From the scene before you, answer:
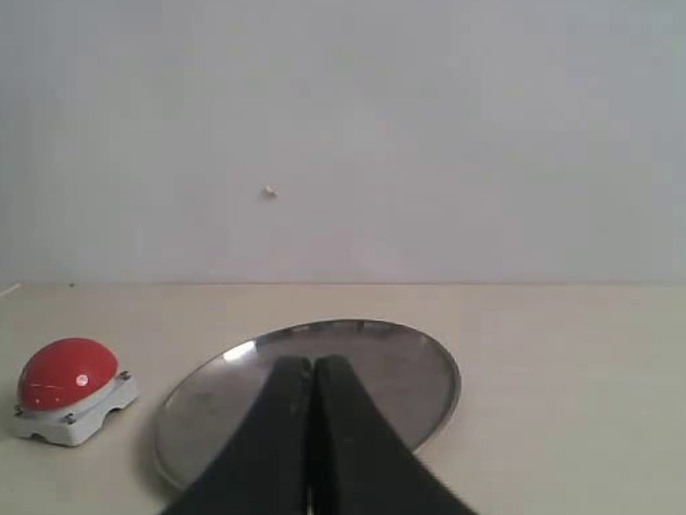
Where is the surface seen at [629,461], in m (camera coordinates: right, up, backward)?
(0.187, -0.132, -0.452)

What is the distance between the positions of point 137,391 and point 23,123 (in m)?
0.470

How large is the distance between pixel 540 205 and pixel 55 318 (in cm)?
63.9

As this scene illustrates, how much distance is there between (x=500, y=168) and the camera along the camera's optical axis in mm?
669

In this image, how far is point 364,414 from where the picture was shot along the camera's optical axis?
0.313 ft

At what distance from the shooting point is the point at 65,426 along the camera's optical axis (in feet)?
1.874

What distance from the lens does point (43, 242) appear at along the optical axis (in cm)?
98.2

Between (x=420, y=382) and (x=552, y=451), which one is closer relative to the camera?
(x=552, y=451)

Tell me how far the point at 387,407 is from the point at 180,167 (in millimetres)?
438

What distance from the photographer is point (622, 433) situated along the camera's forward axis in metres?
0.477

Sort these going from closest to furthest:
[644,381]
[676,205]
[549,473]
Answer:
[549,473] → [644,381] → [676,205]

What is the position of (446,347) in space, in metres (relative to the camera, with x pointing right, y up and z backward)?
(0.096, -0.084, -0.625)

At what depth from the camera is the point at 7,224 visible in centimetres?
99.4

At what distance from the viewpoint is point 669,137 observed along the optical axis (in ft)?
1.972

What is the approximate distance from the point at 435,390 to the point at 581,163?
267 mm

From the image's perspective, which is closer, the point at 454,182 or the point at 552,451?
the point at 552,451

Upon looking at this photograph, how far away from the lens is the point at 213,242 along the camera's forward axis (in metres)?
0.855

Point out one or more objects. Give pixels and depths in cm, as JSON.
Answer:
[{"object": "plate", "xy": [418, 382], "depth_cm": 56.6}, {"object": "button", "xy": [67, 374], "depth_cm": 58.3}]
